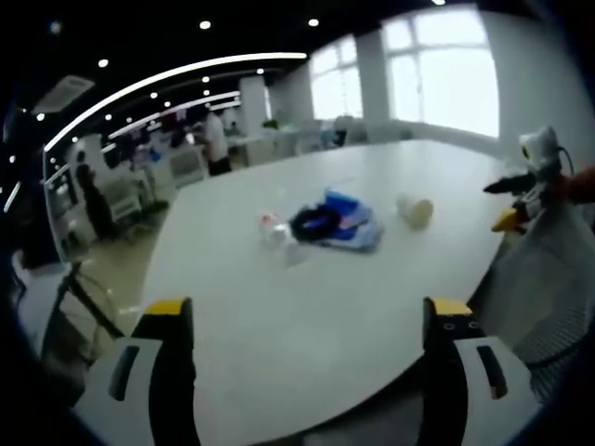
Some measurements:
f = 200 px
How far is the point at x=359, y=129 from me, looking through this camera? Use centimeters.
about 224.5 centimeters

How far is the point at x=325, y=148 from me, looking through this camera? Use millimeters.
about 2820 millimeters

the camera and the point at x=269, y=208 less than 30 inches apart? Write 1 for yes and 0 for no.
1

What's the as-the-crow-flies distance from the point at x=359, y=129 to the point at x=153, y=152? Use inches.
about 133.5 inches

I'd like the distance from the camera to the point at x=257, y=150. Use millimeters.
about 3048 millimeters

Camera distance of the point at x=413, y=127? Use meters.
about 2.357 meters

